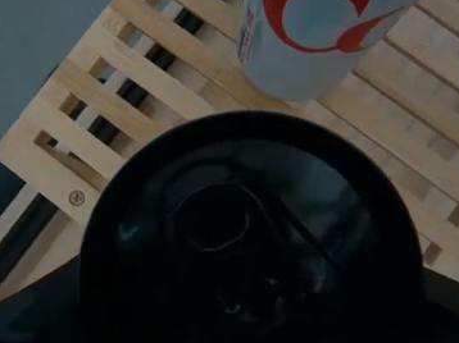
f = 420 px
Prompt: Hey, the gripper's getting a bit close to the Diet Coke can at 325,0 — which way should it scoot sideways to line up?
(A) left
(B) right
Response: B

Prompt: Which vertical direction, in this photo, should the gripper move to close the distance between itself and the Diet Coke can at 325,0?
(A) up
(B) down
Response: A

